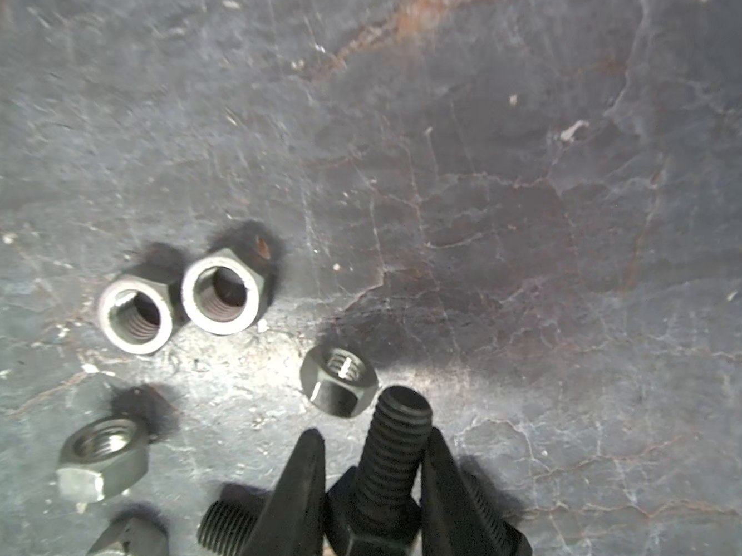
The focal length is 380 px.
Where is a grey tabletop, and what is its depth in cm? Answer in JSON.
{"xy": [600, 155], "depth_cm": 11.3}
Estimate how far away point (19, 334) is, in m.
0.131
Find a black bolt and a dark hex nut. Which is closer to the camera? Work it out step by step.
Black bolt: at (372, 536), depth ≈ 6.3 cm
Dark hex nut: at (339, 380), depth ≈ 10.7 cm
Comparison: 6.3 < 10.7
Closer to the camera: black bolt
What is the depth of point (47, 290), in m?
0.127
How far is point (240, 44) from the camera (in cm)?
11.1
